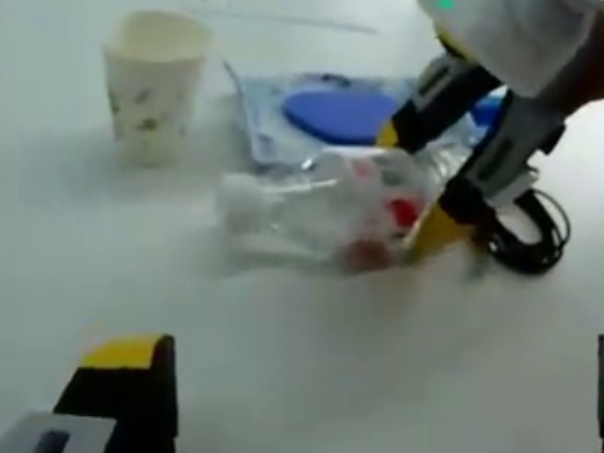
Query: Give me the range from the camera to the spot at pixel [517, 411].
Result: 18.4 centimetres
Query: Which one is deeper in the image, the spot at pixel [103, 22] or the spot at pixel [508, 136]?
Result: the spot at pixel [103, 22]
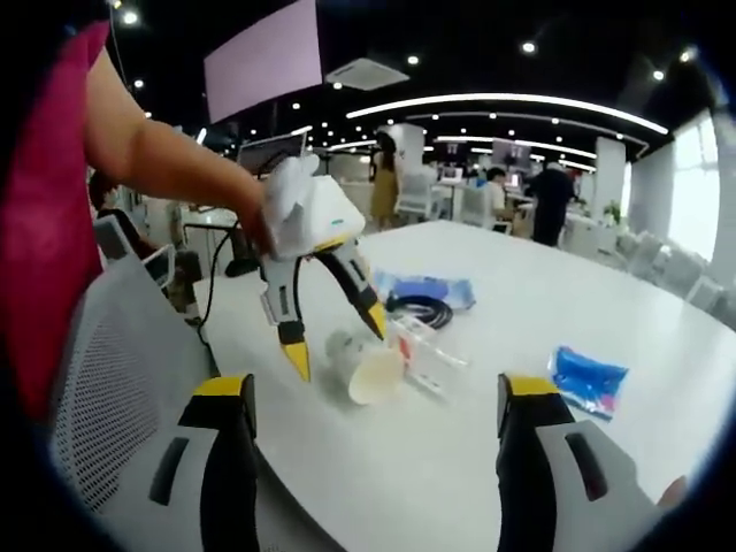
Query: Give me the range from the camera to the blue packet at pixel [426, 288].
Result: 48.9 centimetres
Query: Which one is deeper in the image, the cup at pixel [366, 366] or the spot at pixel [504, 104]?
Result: the spot at pixel [504, 104]
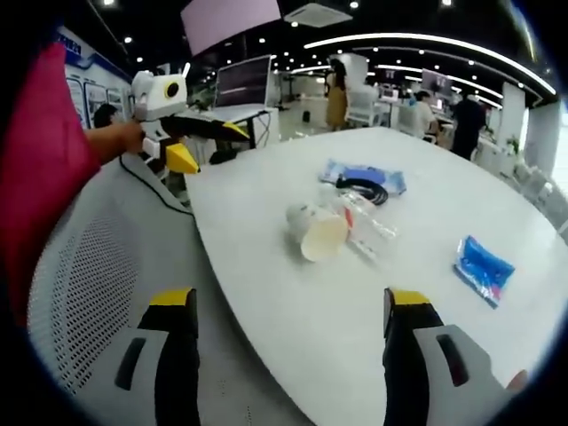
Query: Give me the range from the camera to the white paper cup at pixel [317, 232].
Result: 23.3 centimetres
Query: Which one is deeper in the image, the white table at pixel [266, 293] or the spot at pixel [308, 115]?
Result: the spot at pixel [308, 115]
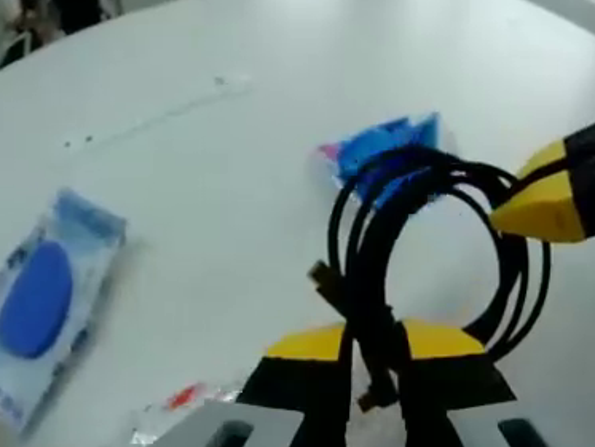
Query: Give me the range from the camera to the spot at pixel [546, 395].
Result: 17.2 centimetres
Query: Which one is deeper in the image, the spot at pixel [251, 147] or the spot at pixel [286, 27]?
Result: the spot at pixel [286, 27]
